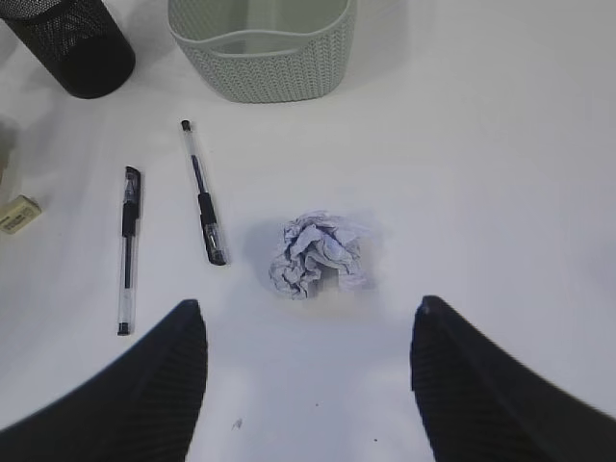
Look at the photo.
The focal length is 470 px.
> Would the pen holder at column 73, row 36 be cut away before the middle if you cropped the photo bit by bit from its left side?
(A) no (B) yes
(B) yes
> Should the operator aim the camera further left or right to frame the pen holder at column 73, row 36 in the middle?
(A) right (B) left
(B) left
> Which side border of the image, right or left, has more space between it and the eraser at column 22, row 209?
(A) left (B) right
(B) right
